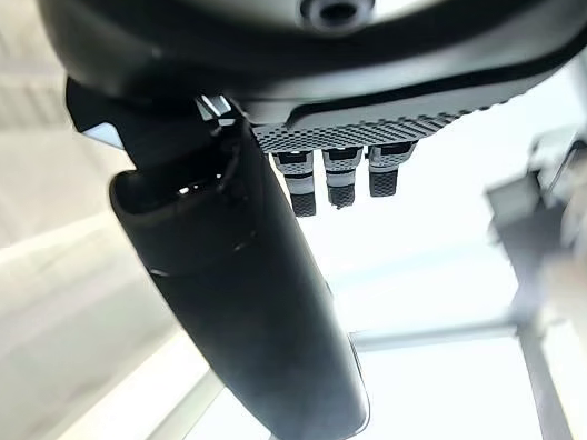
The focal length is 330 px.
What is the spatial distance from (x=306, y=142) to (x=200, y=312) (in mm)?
50

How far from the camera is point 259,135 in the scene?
80mm

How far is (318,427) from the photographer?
3.37 inches

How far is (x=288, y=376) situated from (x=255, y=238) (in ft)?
0.119

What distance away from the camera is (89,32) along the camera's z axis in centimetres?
4.5

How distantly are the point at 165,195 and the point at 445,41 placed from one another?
0.160 feet

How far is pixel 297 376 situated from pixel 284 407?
0.034 ft

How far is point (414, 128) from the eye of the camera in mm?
81

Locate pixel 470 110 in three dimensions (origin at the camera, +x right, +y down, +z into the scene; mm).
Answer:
(34, -21, 67)

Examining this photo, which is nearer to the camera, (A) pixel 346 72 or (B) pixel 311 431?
(A) pixel 346 72

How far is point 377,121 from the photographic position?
7.2 cm

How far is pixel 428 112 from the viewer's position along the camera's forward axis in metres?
0.069

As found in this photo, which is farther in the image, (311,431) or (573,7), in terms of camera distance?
(311,431)

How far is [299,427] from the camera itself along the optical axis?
0.084 meters

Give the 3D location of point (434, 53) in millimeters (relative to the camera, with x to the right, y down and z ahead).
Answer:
(20, -23, 48)

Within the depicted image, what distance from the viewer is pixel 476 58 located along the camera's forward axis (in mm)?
50

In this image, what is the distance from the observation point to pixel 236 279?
66 millimetres

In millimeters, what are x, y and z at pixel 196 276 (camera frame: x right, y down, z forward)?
(-19, 11, 64)

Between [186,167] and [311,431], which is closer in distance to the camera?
[186,167]

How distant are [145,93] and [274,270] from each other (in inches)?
1.49

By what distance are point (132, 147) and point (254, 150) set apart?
0.070 feet
